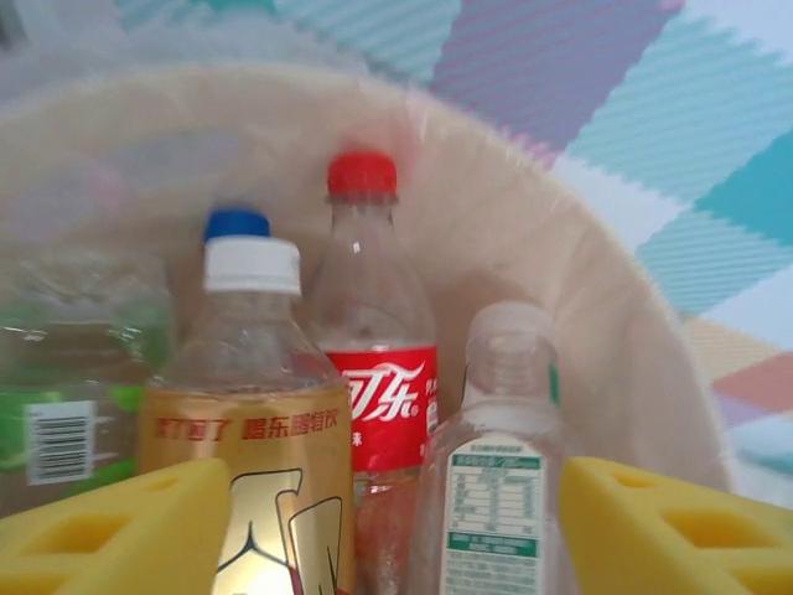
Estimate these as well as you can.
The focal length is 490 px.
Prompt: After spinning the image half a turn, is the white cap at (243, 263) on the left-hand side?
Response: No

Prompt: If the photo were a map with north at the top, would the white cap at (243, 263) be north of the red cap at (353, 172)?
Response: No

